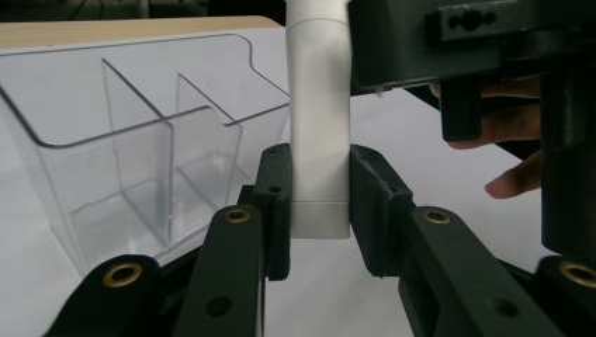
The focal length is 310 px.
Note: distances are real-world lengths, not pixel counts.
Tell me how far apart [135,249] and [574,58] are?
212mm

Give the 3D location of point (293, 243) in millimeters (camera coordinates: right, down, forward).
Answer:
(-4, 54, 219)

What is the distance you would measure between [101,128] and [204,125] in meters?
0.071

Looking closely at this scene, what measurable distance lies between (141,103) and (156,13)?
2215mm

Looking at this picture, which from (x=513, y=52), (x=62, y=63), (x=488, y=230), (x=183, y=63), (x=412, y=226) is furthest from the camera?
(x=488, y=230)

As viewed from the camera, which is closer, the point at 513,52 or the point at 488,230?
the point at 513,52

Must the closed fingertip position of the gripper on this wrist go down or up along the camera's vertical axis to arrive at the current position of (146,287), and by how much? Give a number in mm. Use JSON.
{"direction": "down", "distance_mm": 19}

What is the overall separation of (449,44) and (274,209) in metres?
0.064

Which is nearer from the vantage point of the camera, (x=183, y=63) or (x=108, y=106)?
(x=108, y=106)

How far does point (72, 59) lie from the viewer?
0.135 meters

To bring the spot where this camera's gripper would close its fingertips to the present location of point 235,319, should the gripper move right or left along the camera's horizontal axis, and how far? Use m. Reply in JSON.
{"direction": "left", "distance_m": 0.019}

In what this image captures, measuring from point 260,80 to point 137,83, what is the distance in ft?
0.234

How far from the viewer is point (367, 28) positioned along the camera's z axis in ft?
0.257

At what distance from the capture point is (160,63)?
170mm

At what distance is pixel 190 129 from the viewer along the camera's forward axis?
0.133 meters

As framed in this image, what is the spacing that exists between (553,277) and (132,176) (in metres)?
0.136

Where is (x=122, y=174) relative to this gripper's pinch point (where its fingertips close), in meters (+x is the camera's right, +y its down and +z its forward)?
(-0.080, 0.000, 0.009)

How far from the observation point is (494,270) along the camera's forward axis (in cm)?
5.4

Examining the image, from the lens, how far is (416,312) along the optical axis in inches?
2.62

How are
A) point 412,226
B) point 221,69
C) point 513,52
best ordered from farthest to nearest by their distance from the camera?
1. point 221,69
2. point 513,52
3. point 412,226

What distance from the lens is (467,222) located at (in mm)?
295

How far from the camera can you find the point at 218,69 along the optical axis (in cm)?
20.2

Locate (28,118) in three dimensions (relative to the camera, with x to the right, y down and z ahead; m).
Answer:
(-0.121, -0.022, 0.135)

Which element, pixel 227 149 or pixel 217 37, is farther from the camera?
pixel 217 37

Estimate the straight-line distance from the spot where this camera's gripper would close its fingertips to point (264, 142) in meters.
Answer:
0.086

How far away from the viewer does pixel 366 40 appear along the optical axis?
0.260 feet

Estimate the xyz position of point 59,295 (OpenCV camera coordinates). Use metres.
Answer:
(-0.121, 0.065, 0.154)
